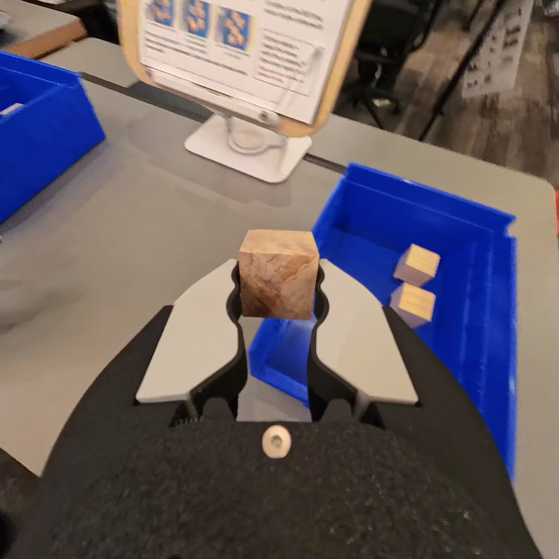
- Compute the depth of the surface at <334, 328> in camera coordinates.
- 8.2 centimeters
- Which has more distance from the camera: the plain-faced wooden cube at <279, 277> or the blue plastic bin at <472, 305>?
- the blue plastic bin
- Please verify whether the lens is less than 75 centimeters from the surface at <362, 161>. Yes or no?
- yes
- Estimate depth: the surface at <12, 523>.
- 26.0 centimeters
- How far is the surface at <353, 193> from where the picture was taken?
- 34.6 centimeters
